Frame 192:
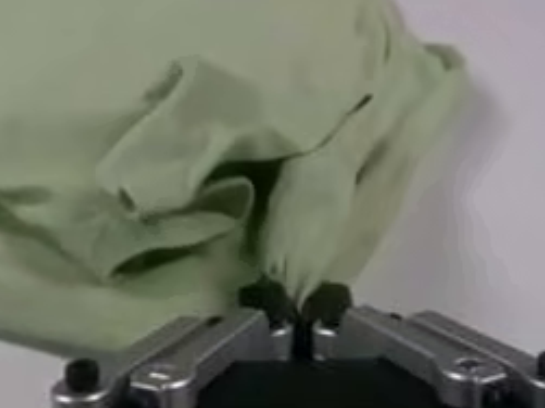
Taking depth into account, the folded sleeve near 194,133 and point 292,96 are 5.0 centimetres apart.
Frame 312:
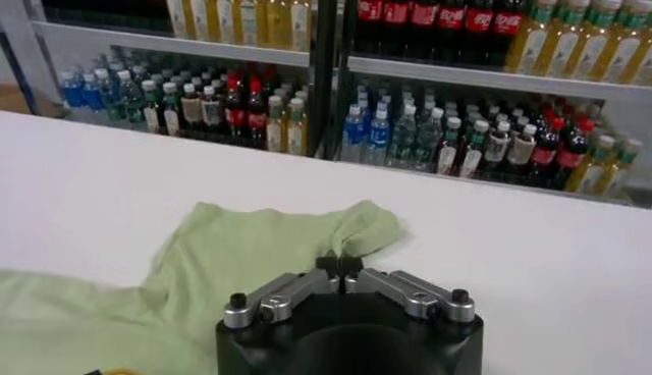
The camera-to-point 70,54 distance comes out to 111.3 centimetres.
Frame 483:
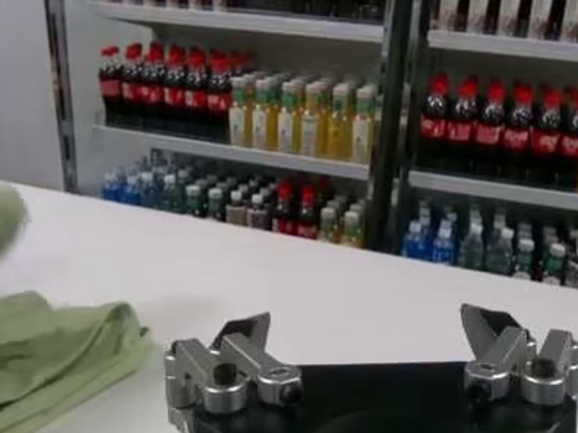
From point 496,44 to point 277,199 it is 73.8 centimetres.
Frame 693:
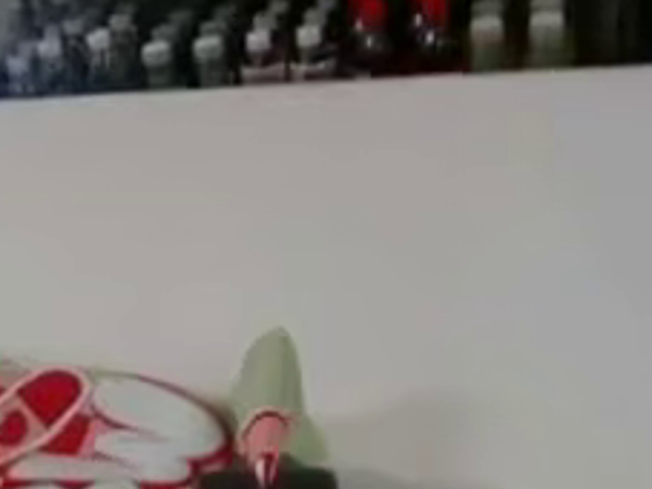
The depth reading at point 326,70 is 122.6 centimetres.
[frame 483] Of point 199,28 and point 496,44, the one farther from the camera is point 199,28.
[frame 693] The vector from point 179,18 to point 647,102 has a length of 103.2 centimetres.
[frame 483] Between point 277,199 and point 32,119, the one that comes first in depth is point 277,199.
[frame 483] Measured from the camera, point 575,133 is 110.6 centimetres away.
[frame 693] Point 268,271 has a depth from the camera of 34.0 centimetres.
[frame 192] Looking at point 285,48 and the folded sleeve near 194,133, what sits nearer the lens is the folded sleeve near 194,133.
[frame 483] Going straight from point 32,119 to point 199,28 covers 119.1 centimetres.
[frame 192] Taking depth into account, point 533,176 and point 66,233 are 20.2 centimetres apart.
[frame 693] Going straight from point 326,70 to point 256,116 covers 78.5 centimetres.
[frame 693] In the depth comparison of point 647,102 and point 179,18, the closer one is point 647,102.
